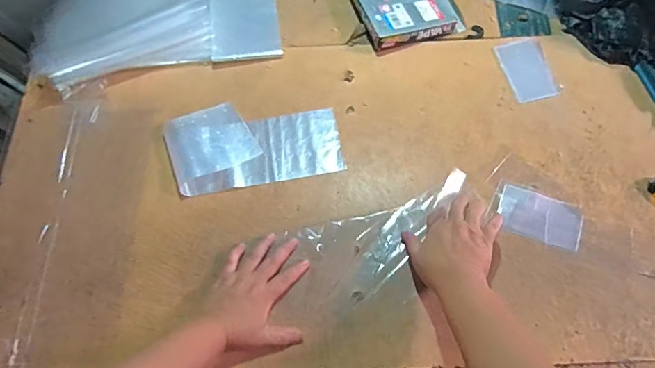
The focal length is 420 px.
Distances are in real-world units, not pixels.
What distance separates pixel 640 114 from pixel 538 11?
0.811 feet

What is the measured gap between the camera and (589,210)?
554 millimetres

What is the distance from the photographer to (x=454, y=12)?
0.725m

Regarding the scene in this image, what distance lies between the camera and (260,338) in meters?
0.504

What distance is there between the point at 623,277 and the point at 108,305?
2.169 ft

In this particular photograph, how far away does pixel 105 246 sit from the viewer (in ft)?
1.956

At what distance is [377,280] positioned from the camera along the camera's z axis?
0.543m

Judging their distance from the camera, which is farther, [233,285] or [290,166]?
[290,166]

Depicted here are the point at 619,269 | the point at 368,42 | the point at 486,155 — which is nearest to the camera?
the point at 619,269

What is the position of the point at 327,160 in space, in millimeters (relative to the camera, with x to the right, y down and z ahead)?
(2, -33, 629)

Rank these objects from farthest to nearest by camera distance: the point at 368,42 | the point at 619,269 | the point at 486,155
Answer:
the point at 368,42
the point at 486,155
the point at 619,269

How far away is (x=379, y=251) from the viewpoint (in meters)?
0.557

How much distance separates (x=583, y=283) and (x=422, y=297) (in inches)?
8.14

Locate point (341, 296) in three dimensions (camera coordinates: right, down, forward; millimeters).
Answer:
(18, 146, 539)

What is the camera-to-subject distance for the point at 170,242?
59.6cm

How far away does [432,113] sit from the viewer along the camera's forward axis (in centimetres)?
65.1

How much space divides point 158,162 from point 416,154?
1.248 ft

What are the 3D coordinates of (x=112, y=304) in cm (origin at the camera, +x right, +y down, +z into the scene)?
(-27.5, 15.6, 55.4)

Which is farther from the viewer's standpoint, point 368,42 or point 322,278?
point 368,42

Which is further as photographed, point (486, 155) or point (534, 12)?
point (534, 12)

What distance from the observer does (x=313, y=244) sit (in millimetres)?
568

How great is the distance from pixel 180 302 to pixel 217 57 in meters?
0.392

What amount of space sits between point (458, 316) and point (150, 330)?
1.244ft
